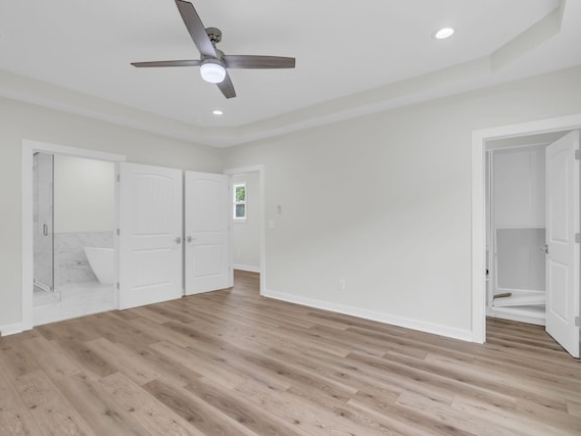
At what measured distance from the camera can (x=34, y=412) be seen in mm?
2004

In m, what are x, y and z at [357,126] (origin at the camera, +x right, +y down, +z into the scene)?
(0.89, -1.22, 4.11)

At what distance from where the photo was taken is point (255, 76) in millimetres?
3259

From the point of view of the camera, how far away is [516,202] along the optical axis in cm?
438

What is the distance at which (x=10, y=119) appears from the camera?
3.38 m

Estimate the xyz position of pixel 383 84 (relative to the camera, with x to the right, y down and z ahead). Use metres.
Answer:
(1.05, -1.51, 3.52)

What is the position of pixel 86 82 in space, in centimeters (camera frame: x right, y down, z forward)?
(-226, -150, 337)

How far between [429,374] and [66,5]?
3947mm

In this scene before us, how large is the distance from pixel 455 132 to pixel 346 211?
1562 mm

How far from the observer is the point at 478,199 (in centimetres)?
323

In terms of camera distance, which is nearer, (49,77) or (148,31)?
(148,31)

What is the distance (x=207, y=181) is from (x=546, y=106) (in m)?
4.58

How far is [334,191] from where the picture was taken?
14.2ft

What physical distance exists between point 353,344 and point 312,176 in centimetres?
240

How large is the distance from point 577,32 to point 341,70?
5.93 ft

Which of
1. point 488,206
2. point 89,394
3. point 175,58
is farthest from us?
point 488,206

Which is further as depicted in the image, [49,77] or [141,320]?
[141,320]

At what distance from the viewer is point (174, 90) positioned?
11.8ft

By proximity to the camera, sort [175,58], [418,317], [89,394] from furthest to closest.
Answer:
[418,317] > [175,58] > [89,394]

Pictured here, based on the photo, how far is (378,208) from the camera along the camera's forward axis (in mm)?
3924

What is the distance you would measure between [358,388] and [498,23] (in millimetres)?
3004

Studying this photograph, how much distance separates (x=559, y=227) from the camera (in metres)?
3.21

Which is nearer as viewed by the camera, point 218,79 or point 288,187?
point 218,79
